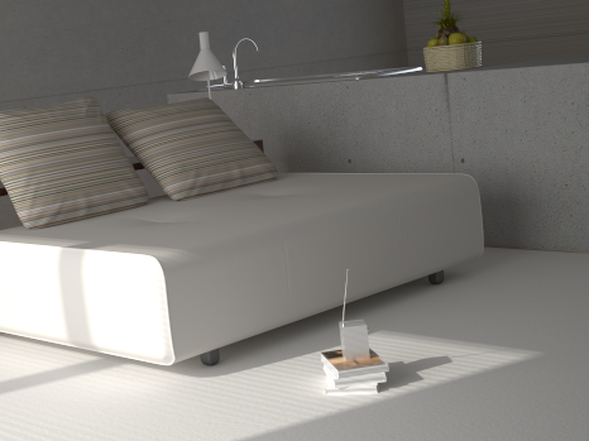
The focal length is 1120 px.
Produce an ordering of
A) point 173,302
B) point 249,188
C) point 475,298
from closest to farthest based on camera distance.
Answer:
point 173,302
point 475,298
point 249,188

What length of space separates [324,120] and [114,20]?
2.59m

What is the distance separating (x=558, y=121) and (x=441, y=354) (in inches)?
83.5

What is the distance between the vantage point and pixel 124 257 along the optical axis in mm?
4434

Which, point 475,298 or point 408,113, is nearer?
point 475,298

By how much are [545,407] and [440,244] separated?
1860 mm

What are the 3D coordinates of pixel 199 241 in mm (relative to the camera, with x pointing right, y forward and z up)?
(-390, 4548, -87)

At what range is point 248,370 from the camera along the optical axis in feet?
14.7

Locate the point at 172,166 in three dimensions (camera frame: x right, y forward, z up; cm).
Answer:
(-65, 594, 29)

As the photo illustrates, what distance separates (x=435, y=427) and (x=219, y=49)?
6.65 meters

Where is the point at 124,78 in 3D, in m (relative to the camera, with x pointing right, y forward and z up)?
(-1.40, 9.09, 1.17)

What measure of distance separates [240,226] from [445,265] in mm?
1269

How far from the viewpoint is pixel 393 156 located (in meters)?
6.93

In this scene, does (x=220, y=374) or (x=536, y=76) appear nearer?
(x=220, y=374)

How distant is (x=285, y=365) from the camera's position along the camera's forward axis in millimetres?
4524

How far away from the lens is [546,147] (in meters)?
6.20

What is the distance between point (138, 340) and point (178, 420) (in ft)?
1.87

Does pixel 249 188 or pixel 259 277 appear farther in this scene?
pixel 249 188

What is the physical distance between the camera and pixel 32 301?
16.2 ft

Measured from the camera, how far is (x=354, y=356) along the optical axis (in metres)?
4.16

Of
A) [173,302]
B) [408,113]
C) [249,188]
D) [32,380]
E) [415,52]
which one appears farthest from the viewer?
[415,52]

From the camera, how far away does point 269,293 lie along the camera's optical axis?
471 centimetres

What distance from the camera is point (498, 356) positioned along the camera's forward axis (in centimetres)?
439
